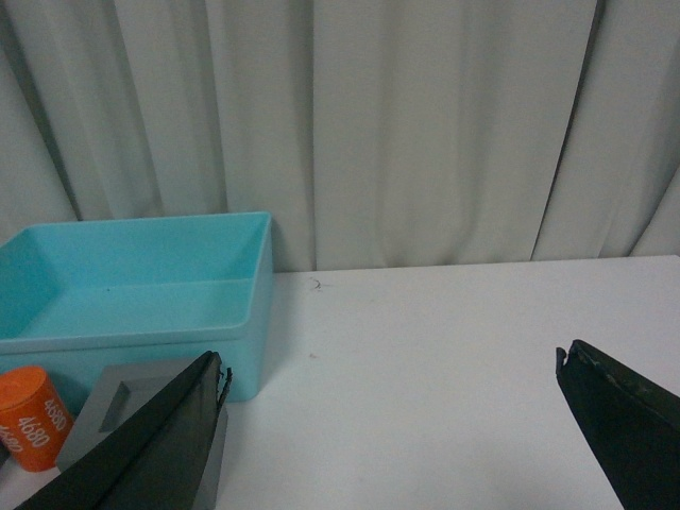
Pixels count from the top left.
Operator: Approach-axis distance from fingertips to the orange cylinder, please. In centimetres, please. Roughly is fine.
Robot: 15
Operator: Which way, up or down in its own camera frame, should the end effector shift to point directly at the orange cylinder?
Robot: down
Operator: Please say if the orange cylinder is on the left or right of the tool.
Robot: left
